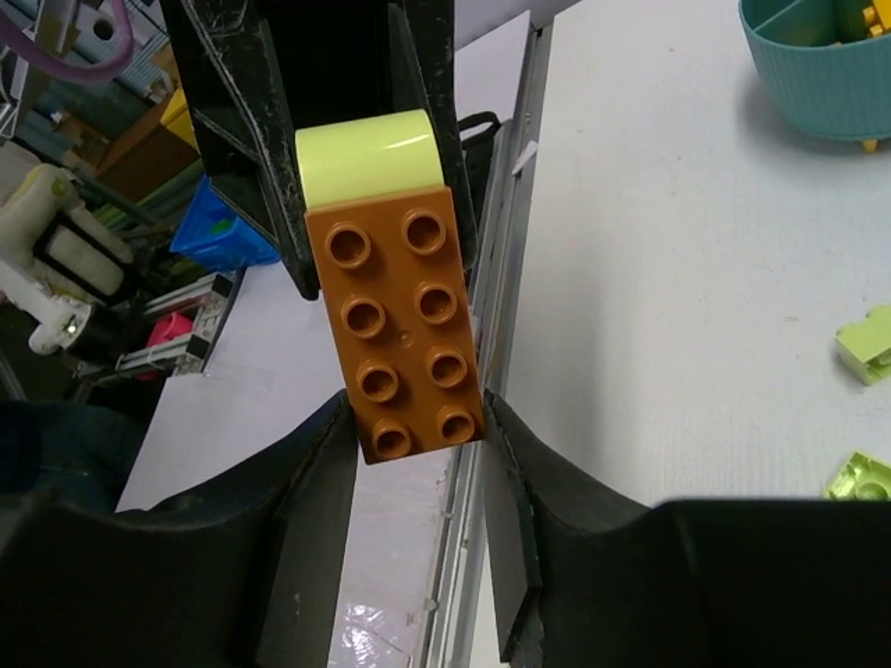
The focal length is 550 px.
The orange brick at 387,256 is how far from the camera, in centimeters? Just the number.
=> 12.2
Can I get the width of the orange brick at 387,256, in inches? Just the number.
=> 1.2
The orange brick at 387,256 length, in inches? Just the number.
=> 2.4
